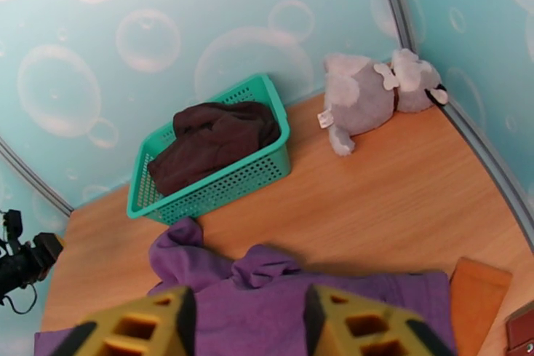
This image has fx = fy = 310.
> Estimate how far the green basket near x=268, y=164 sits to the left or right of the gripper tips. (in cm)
2.7 cm to the right.
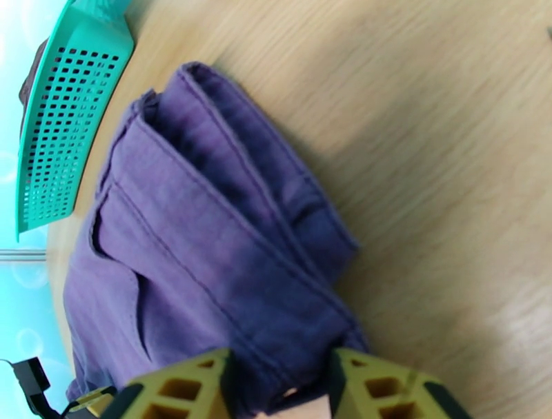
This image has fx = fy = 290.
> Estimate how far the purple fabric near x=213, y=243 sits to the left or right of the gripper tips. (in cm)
2.8 cm to the left.
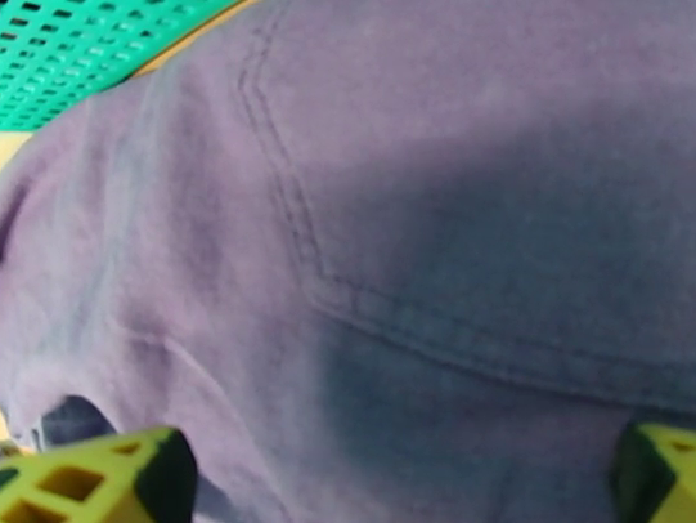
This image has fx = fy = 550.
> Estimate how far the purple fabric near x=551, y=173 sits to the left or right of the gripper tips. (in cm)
2.8 cm to the right.
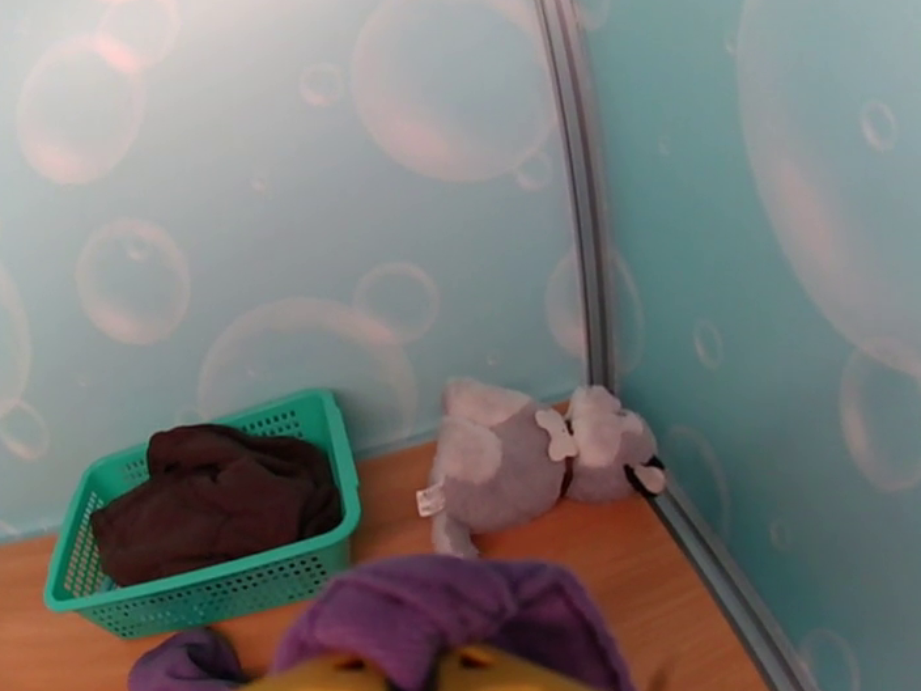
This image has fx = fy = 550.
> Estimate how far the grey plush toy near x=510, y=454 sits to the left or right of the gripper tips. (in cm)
8.5 cm to the right.
